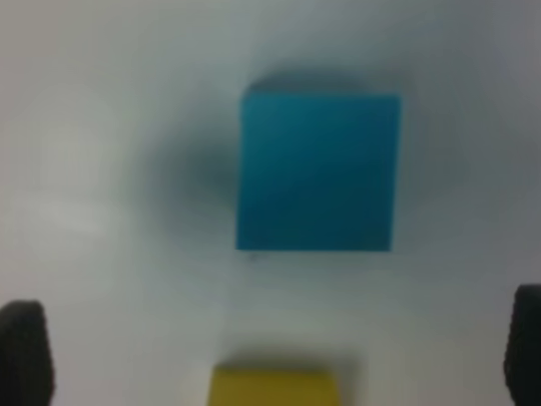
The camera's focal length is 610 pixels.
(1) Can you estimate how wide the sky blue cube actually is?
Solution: approximately 1.5 in
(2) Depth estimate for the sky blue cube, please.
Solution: approximately 5.9 in
